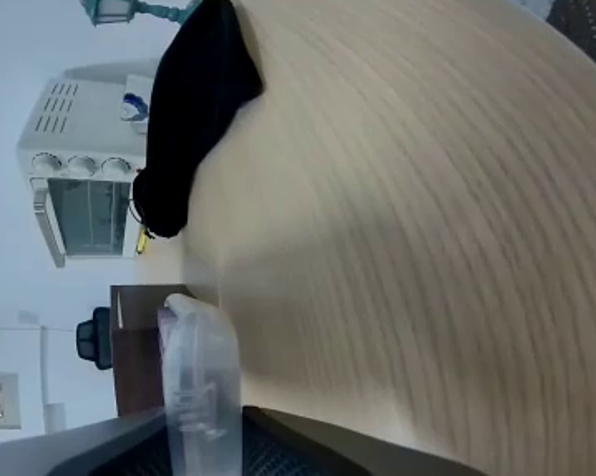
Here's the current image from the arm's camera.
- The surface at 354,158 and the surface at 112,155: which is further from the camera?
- The surface at 112,155
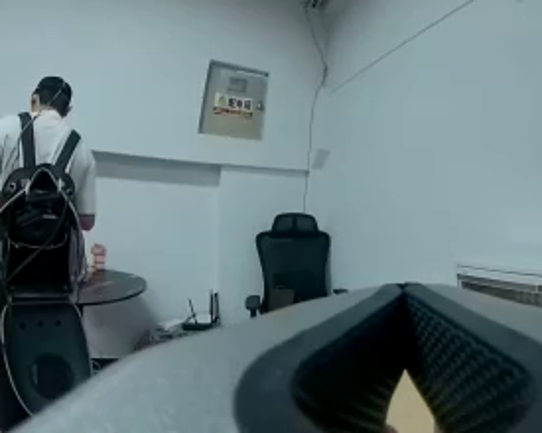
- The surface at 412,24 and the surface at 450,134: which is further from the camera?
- The surface at 412,24
